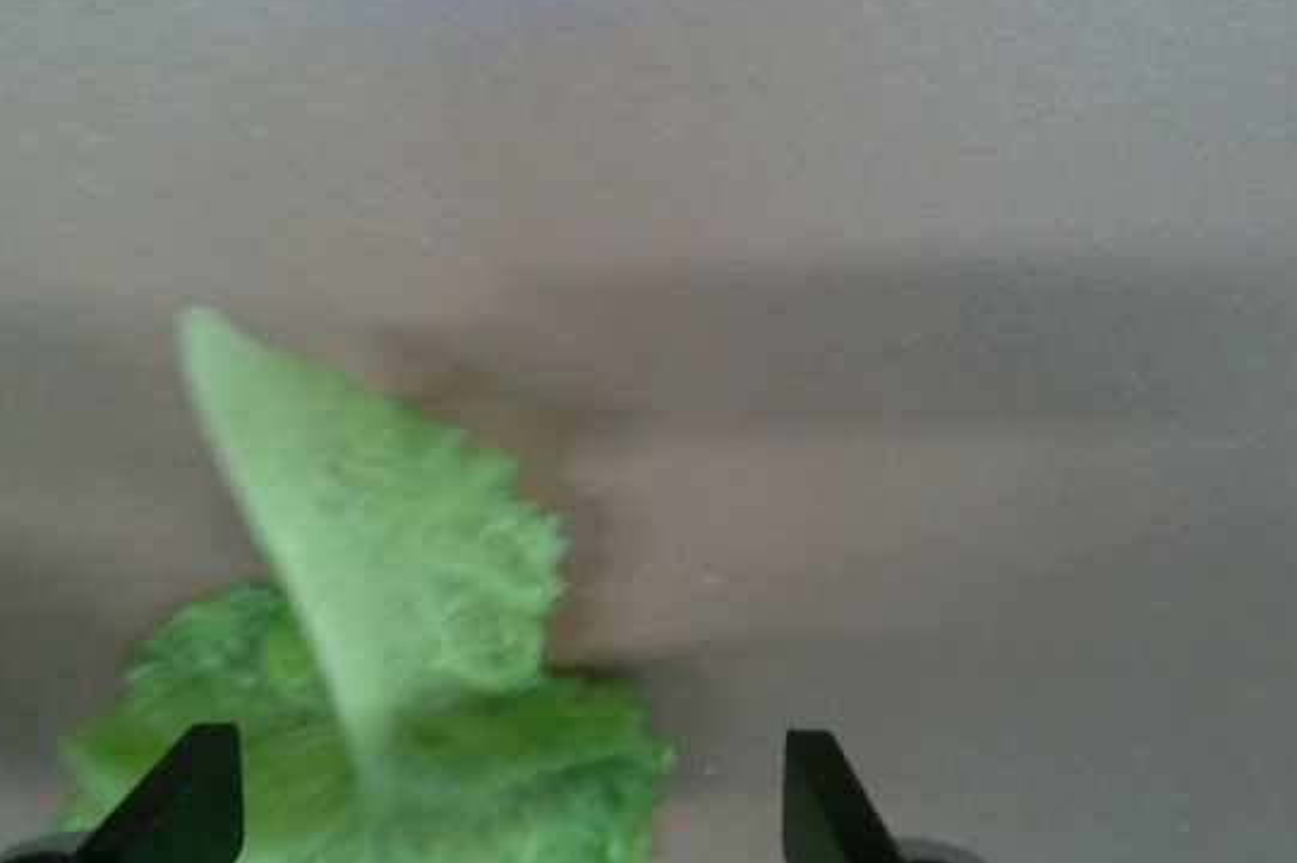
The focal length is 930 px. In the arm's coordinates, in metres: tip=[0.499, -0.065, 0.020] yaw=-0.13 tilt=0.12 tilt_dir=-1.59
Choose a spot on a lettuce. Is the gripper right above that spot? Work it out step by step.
Lettuce: pixel (449, 794)
Spot straight below the gripper: (520, 751)
Error right in the picture: about -0.013 m
Error up in the picture: about -0.007 m
Picture right, in the arm's axes = (cos(yaw), sin(yaw)) = (cos(-0.13), sin(-0.13)) = (0.992, -0.130)
Picture up, in the arm's axes = (-sin(yaw), cos(yaw)) = (0.130, 0.992)
Move = error right * picture right + error up * picture up = -0.013 * (0.992, -0.130) + (-0.007) * (0.130, 0.992) = (-0.014, -0.005) m
Goal = tip + move = (0.499, -0.065) + (-0.014, -0.005) = (0.485, -0.070) m
Distance to move = sqrt((-0.014)^2 + (-0.005)^2) = 0.015 m
Lined up (within 0.02 m)? 0.015 < 0.02, so yes
